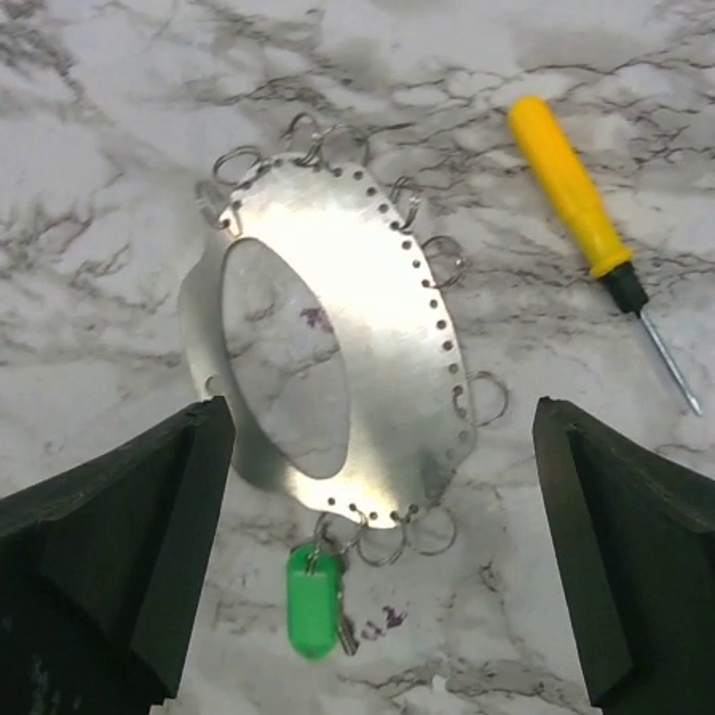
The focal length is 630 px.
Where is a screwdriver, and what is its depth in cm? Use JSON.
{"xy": [543, 141], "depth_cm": 25.5}
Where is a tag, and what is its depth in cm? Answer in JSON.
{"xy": [312, 580], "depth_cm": 26.7}
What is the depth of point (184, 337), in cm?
29.0
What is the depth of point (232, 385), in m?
0.285
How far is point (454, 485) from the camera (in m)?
0.269
